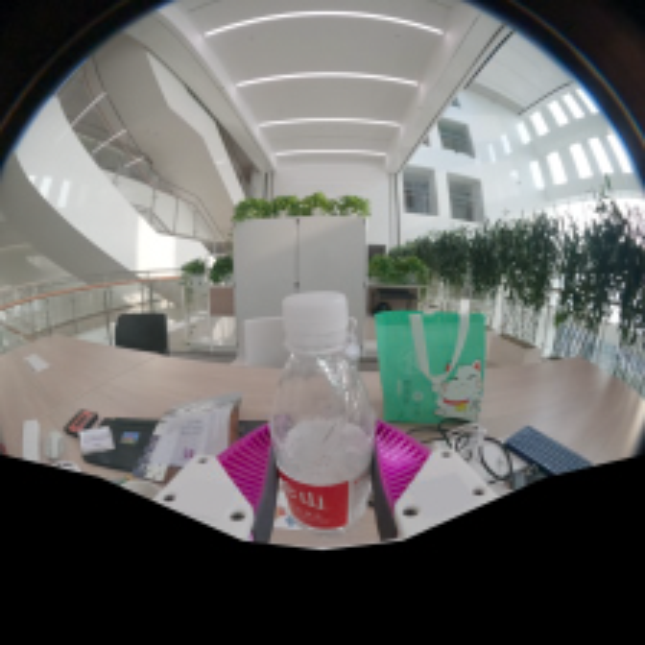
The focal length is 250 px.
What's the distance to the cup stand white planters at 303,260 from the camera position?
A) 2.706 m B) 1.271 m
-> A) 2.706 m
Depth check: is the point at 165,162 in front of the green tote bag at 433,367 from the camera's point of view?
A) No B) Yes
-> A) No
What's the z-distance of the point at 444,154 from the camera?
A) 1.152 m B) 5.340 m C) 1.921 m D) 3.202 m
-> B) 5.340 m
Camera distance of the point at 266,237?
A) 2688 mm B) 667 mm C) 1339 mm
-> A) 2688 mm
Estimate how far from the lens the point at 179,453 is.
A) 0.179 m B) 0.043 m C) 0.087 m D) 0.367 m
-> D) 0.367 m
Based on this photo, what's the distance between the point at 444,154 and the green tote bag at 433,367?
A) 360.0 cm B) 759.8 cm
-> B) 759.8 cm
